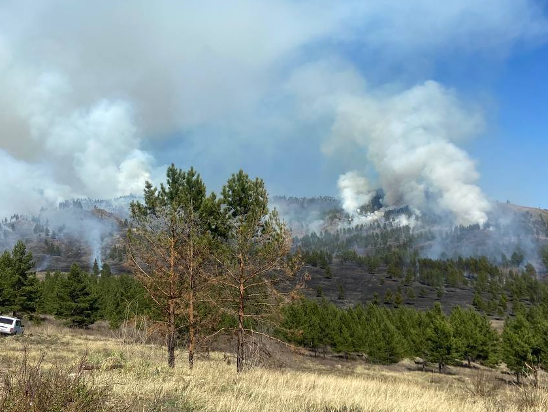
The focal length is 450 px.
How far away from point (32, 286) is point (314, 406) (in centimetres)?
4761

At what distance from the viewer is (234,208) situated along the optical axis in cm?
2364

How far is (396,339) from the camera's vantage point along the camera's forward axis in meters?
54.4

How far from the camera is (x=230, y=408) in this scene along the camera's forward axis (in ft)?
27.6

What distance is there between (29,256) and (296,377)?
44544mm

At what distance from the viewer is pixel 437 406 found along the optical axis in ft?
32.1

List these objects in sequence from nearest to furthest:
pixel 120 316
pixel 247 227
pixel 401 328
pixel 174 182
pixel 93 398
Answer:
pixel 93 398 < pixel 247 227 < pixel 174 182 < pixel 120 316 < pixel 401 328

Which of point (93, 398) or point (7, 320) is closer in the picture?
point (93, 398)

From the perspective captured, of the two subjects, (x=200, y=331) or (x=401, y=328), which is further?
(x=401, y=328)

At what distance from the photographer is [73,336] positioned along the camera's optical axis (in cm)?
3247

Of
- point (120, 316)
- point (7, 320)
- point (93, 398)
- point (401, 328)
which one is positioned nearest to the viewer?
point (93, 398)

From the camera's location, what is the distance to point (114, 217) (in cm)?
1823

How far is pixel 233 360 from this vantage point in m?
24.3

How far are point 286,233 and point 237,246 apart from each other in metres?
1.99

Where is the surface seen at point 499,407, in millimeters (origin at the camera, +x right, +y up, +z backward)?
(4932, -4416, -10851)

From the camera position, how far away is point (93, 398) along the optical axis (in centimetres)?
515

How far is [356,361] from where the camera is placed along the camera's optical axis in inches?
2278

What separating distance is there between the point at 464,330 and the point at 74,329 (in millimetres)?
41551

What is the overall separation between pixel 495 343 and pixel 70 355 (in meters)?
50.9

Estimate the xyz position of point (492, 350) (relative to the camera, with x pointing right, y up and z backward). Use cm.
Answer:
(2432, -1604, -5454)

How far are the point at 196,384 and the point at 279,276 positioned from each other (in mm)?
7295

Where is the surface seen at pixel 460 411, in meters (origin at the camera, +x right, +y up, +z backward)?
(3.62, -3.99, -9.56)

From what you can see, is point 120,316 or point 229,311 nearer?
point 229,311
